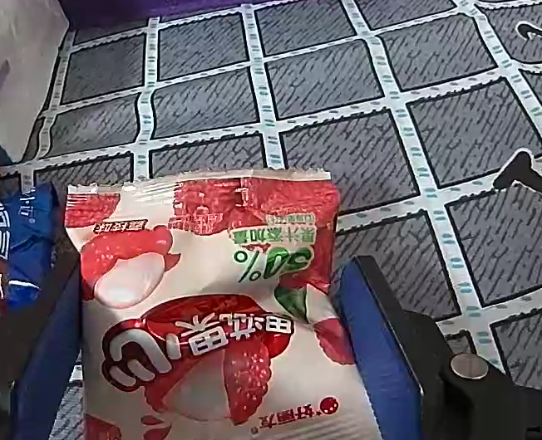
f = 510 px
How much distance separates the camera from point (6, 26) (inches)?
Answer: Its depth is about 6.4 in.
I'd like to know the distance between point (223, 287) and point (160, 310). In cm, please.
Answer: approx 1.4 cm
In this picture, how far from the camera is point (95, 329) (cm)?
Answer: Point (95, 329) sits about 10.3 cm away.
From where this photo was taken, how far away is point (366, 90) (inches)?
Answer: Close to 6.6 in.
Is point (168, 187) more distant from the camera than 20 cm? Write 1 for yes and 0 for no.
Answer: 0
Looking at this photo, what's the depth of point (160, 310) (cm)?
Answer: Somewhere near 10.3 cm.
